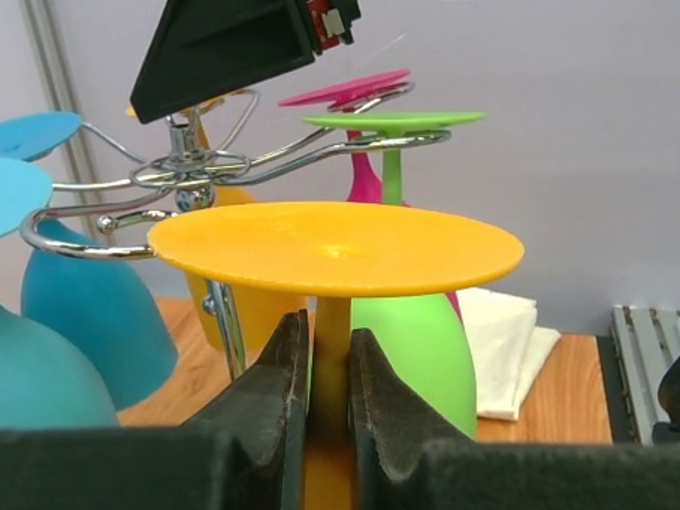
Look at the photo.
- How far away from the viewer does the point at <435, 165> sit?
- The depth is 706 mm.
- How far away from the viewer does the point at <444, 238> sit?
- The depth is 126 mm.
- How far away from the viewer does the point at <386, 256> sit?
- The depth is 113 mm.
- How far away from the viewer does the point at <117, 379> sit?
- The depth is 348 mm.
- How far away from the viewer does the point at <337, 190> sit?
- The depth is 758 mm.
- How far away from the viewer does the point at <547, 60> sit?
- The depth is 622 mm.
